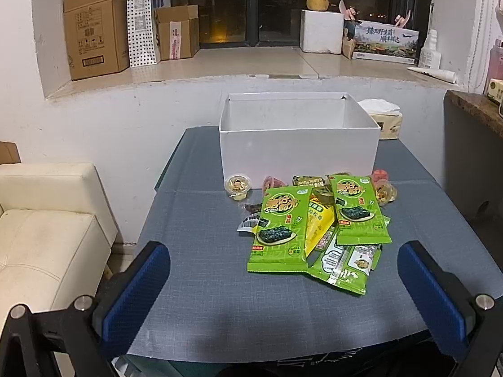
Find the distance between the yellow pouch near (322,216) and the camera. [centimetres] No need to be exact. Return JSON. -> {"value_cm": 40}
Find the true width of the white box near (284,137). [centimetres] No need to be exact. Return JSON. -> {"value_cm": 28}
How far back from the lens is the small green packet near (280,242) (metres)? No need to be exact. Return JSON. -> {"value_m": 0.36}
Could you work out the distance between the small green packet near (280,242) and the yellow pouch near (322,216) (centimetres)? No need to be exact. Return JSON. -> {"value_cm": 8}
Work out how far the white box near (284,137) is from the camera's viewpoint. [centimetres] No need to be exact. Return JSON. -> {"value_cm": 46}
